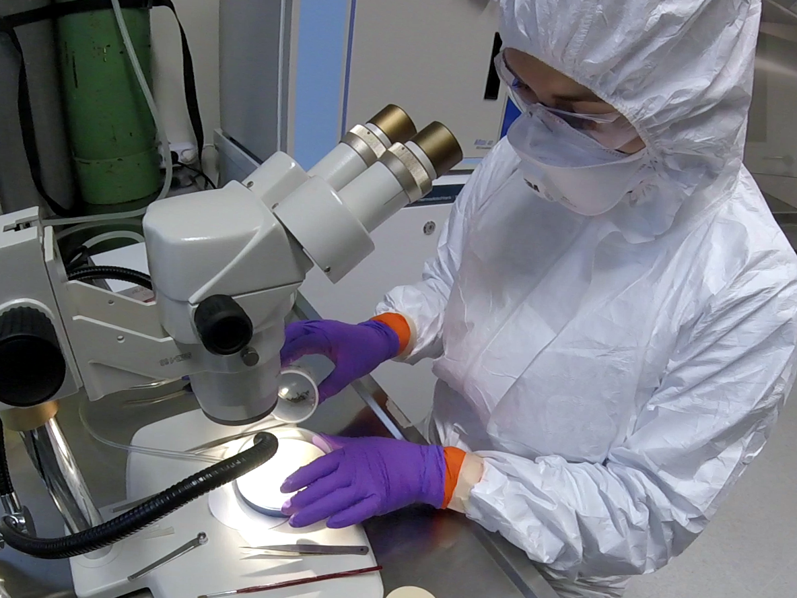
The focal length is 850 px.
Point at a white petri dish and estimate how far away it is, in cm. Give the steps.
Pixel: (276, 471)
Endpoints: (250, 507), (307, 432)
Span in pixels = √((307 - 250)² + (507 - 432)²) = 94 px
Actual span ≈ 9.8 cm
Depth = focal length × actual span / span in pixels = 850 × 9.8 / 94 = 88.6 cm
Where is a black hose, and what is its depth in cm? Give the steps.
Pixel: (111, 274)
Endpoints: (69, 272), (151, 279)
Span in pixels = √((151 - 69)² + (279 - 272)²) = 82 px
Actual span ≈ 8.9 cm
Depth = focal length × actual span / span in pixels = 850 × 8.9 / 82 = 92.3 cm
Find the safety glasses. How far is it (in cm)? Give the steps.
Pixel: (585, 124)
Endpoints: (497, 71), (635, 138)
Span in pixels = √((635 - 497)² + (138 - 71)²) = 153 px
Actual span ≈ 15.5 cm
Depth = focal length × actual span / span in pixels = 850 × 15.5 / 153 = 86.1 cm
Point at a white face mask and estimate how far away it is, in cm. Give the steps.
Pixel: (574, 165)
Endpoints: (507, 135), (633, 190)
Span in pixels = √((633 - 507)² + (190 - 135)²) = 137 px
Actual span ≈ 14.2 cm
Depth = focal length × actual span / span in pixels = 850 × 14.2 / 137 = 88.1 cm
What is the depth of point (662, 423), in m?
0.877
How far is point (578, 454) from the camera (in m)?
0.950
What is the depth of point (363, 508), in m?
0.852
